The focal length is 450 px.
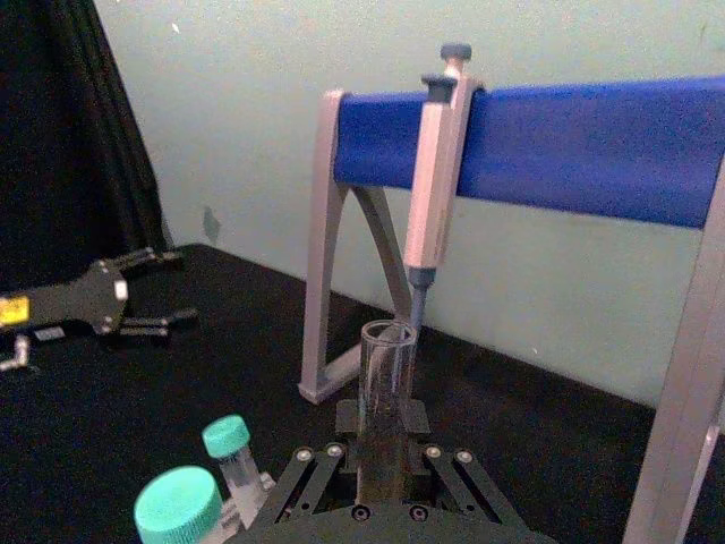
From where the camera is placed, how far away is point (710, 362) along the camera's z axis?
205 mm

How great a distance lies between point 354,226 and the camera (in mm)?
568

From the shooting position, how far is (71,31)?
0.812 m

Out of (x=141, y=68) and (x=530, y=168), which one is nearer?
(x=530, y=168)

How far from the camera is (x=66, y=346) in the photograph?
0.576 meters

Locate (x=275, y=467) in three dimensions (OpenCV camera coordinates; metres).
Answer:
(-0.068, 0.158, 0.358)

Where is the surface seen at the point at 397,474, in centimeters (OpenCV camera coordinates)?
(1.2, 6.4, 14.1)

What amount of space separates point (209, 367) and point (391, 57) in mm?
383

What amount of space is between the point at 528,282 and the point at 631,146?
0.216 meters

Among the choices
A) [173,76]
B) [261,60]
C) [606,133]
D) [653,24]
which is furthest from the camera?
[173,76]

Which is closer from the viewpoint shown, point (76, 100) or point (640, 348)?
point (640, 348)

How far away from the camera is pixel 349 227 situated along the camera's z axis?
0.574 metres

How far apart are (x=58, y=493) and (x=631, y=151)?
474mm

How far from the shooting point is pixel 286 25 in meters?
0.523

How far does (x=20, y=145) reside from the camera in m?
0.826

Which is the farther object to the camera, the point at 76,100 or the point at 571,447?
the point at 76,100

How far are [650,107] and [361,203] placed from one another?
254 mm

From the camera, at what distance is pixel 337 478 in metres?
0.131

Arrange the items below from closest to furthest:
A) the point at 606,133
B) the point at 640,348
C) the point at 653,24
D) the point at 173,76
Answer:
the point at 606,133
the point at 653,24
the point at 640,348
the point at 173,76

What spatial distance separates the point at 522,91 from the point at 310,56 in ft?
1.082

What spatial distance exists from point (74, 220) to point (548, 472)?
0.969 m

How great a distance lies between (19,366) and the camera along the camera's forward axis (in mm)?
328

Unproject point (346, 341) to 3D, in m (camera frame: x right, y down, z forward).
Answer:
(-0.016, 0.081, 0.519)
